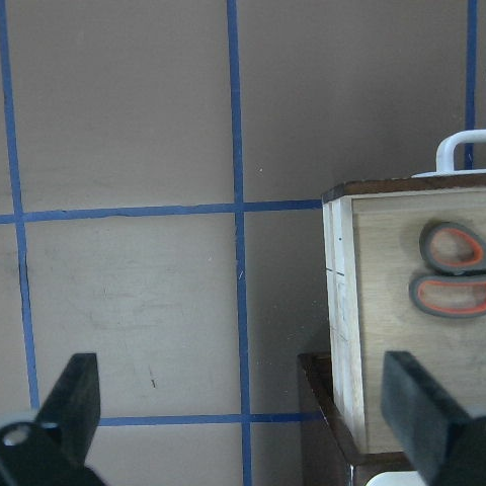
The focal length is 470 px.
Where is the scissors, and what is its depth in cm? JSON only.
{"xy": [483, 273], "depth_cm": 37.9}
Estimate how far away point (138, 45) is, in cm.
48.7
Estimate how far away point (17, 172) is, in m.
0.51
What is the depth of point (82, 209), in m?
0.51
